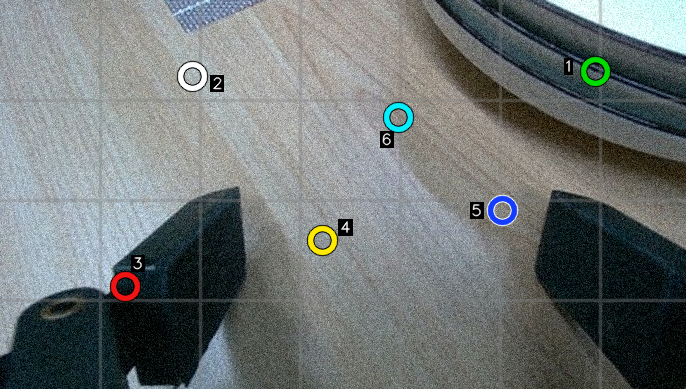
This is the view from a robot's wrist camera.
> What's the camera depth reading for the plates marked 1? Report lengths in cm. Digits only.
7.9
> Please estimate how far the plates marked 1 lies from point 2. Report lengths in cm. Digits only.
12.1
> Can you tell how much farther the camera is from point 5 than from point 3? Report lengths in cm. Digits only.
4.8
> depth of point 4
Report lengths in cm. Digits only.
10.6
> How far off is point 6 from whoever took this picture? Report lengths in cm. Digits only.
12.5
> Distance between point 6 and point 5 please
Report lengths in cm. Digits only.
4.4
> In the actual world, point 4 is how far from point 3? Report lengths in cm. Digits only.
5.3
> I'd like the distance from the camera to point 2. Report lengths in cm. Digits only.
13.5
